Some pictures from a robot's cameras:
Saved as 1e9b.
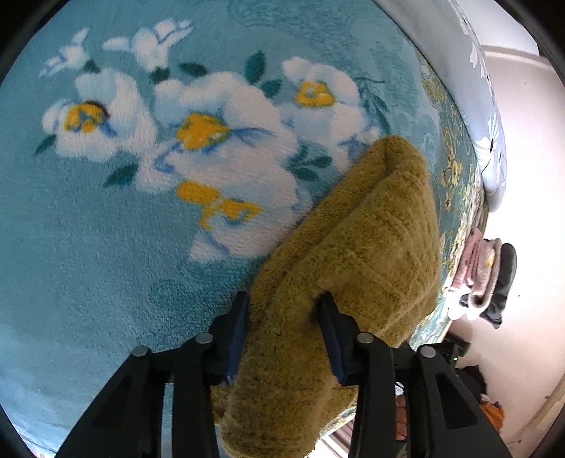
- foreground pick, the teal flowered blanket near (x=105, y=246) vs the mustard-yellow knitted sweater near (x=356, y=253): the teal flowered blanket
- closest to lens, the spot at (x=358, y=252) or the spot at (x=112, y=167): the spot at (x=112, y=167)
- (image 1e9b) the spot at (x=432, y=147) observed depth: 18.7 centimetres
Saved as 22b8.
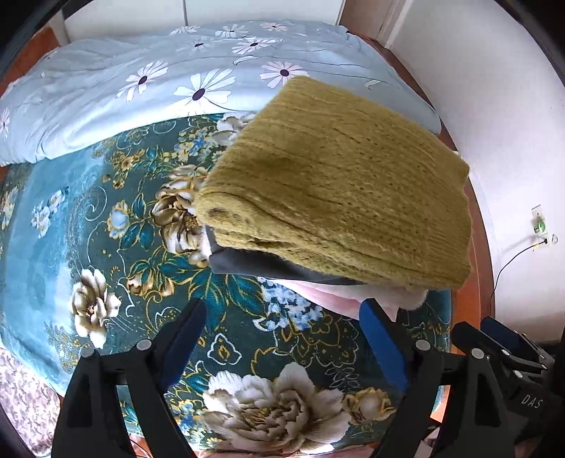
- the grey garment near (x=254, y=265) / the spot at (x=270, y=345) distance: 16.5 centimetres
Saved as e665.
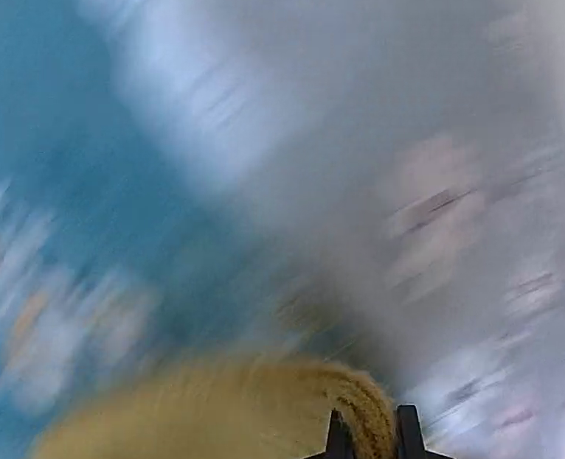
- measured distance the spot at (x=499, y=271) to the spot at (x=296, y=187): 51.4 centimetres
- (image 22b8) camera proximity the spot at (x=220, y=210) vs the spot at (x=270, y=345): the spot at (x=220, y=210)
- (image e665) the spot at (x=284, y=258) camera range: 52.3 centimetres
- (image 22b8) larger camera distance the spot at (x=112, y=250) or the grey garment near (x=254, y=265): the spot at (x=112, y=250)
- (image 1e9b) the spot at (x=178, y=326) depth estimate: 10.0 centimetres
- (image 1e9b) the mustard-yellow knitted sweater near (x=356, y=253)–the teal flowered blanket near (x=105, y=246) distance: 12.3 centimetres
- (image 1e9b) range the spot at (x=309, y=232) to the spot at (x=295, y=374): 7.7 centimetres
